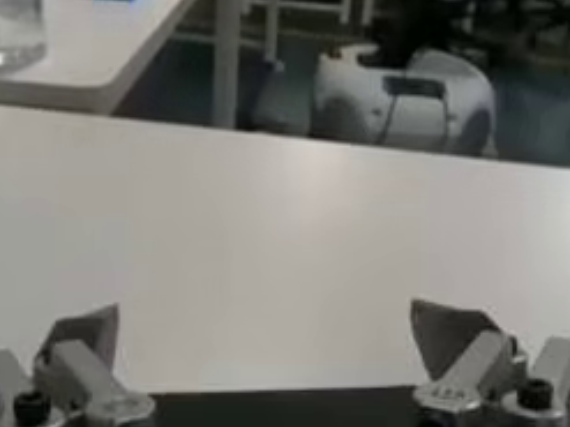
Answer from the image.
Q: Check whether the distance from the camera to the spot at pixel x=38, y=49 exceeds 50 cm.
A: Yes
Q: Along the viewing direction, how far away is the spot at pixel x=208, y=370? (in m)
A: 0.393
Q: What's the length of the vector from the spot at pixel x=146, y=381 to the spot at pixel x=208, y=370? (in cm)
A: 3.2
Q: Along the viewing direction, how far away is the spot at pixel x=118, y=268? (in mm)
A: 463
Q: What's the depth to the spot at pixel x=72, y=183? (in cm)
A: 55.0
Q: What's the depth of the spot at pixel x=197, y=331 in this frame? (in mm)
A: 418
